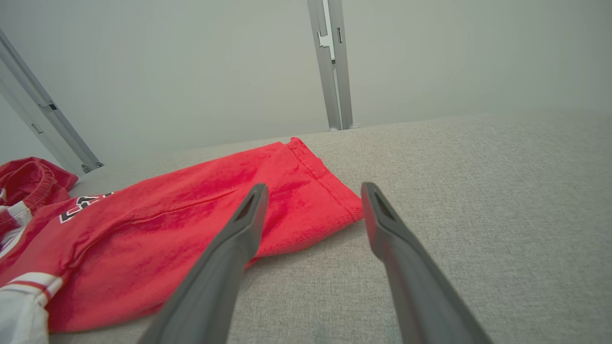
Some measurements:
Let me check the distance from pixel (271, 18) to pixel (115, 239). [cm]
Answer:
I'd say 59.2 centimeters.
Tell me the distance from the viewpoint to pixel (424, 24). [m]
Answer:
The depth is 0.551 meters.
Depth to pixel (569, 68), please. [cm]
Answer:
The camera is 54.3 centimeters from pixel (569, 68).
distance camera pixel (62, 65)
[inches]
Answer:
That's 28.7 inches.
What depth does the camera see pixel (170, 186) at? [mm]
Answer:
253 millimeters, roughly.
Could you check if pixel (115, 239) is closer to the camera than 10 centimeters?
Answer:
No
